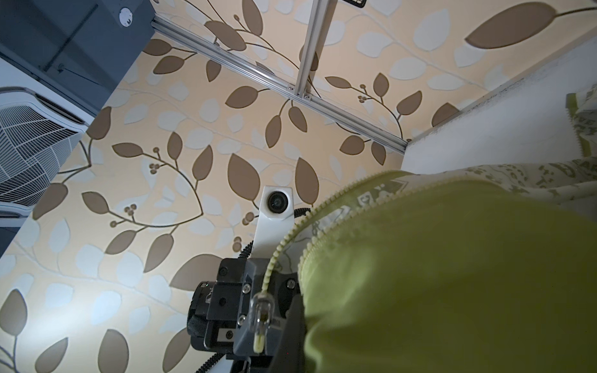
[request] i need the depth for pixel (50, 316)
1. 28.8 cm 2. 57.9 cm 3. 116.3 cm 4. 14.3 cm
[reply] 2
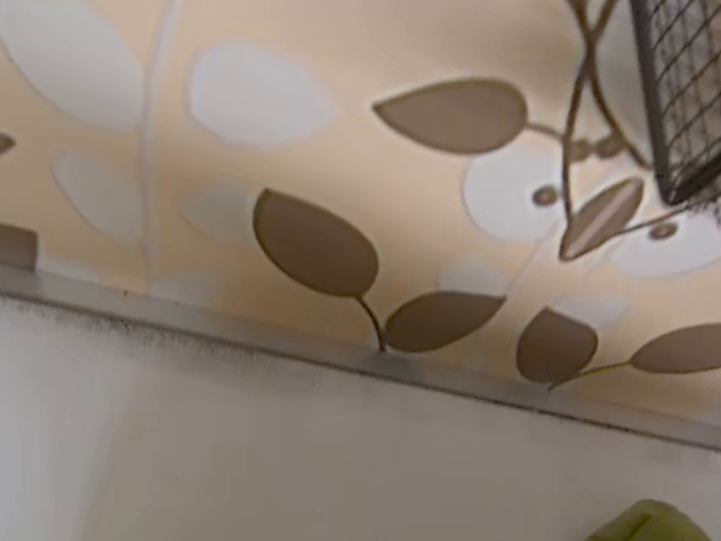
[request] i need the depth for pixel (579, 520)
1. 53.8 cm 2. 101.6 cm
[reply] 1
